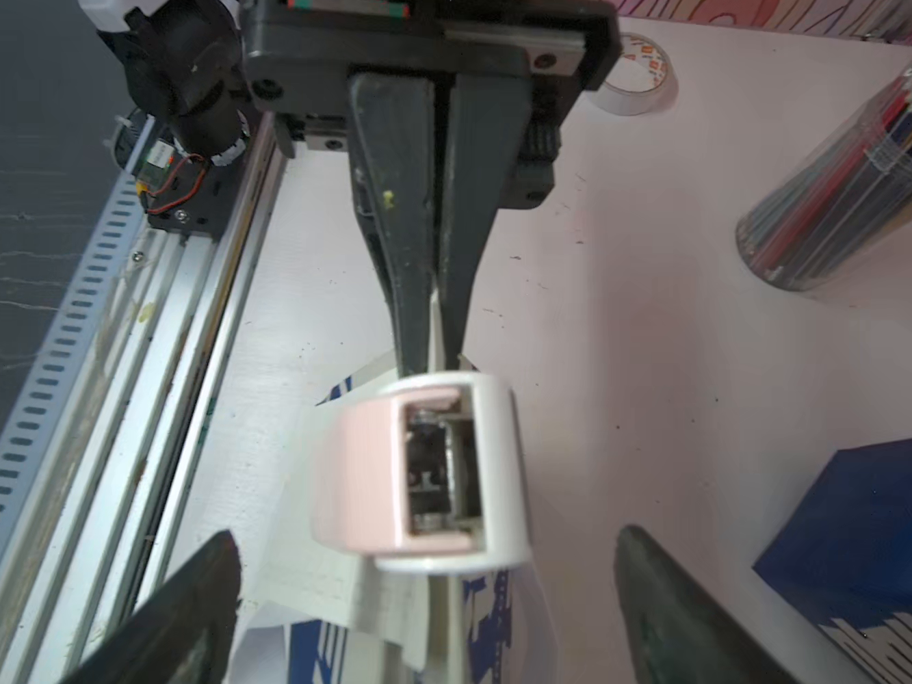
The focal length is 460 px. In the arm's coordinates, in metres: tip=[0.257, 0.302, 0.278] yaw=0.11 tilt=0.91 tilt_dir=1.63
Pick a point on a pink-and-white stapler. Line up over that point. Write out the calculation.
Pink-and-white stapler: pixel (422, 472)
Where the gripper would land: (436, 554)
Error right in the image ≈ -0.004 m
Error up in the image ≈ 0.013 m
Image right, in the arm's axes = (cos(yaw), sin(yaw)) = (cos(0.11), sin(0.11)) = (0.994, 0.110)
Image up, in the arm's axes = (-sin(yaw), cos(yaw)) = (-0.110, 0.994)
Move = error right × image right + error up × image up = -0.004 × (0.994, 0.110) + 0.013 × (-0.110, 0.994) = (-0.005, 0.012) m
New position = tip + move = (0.257, 0.302) + (-0.005, 0.012) = (0.252, 0.314) m
Distance to move = √((-0.005)² + 0.012²) = 0.013 m
Lined up before the move (within 0.02 m)? 0.013 < 0.02, so yes
